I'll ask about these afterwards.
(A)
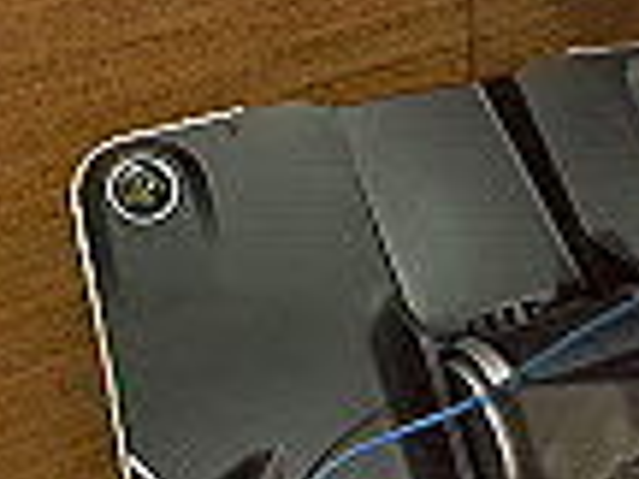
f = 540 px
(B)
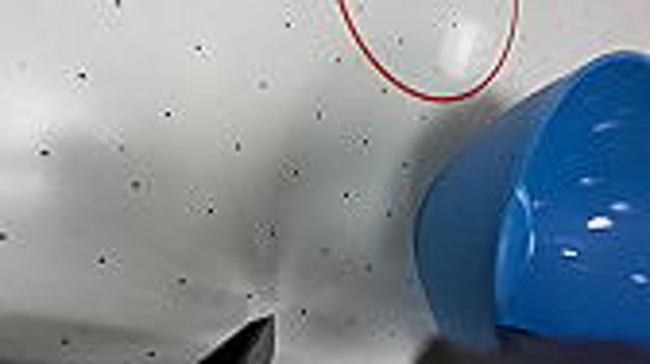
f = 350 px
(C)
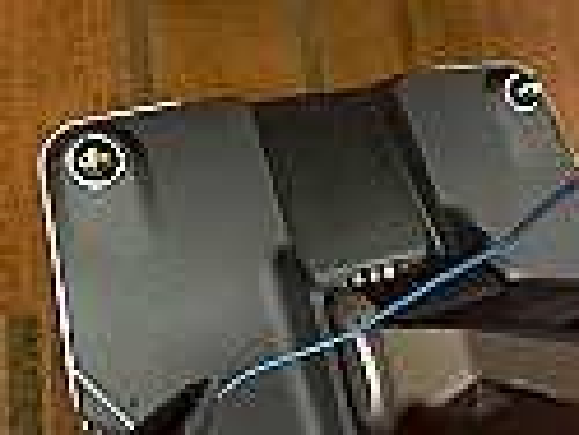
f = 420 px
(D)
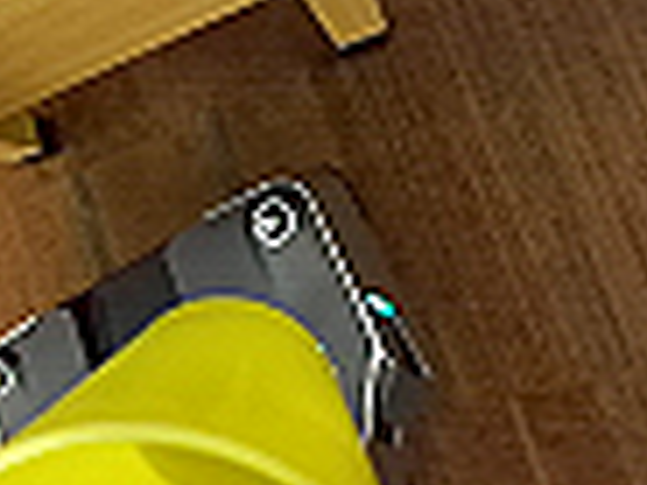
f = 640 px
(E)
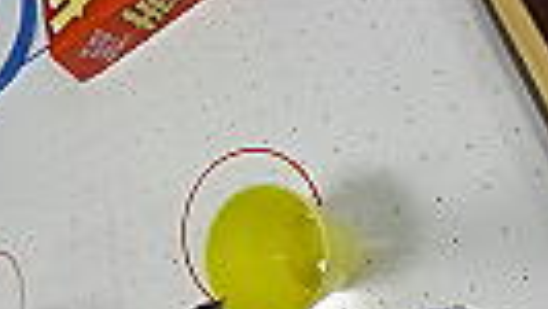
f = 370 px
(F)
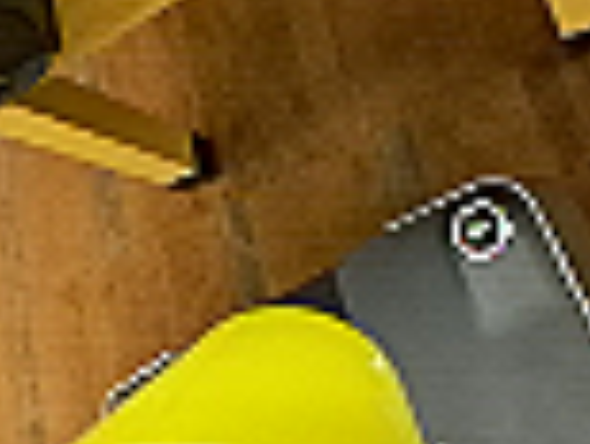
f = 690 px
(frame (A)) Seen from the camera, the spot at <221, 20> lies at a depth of 0.759 m.
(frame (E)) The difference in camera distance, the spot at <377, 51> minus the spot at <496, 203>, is 0.054 m.
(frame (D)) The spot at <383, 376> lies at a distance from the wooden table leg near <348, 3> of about 0.505 m.
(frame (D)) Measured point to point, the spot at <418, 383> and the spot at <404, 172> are 0.372 m apart.
